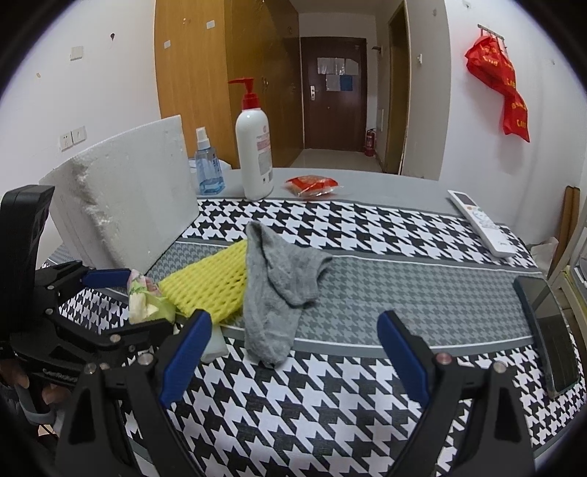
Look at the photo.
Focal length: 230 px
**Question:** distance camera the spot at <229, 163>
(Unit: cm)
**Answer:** 139.2 cm

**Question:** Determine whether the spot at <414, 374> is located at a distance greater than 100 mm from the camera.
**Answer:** no

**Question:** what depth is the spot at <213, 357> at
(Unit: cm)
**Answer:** 14.8 cm

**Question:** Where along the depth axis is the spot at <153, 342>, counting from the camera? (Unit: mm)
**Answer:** 123 mm

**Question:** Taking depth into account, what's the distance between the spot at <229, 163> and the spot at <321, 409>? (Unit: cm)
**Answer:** 151.3 cm

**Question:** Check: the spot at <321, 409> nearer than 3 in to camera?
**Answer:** no

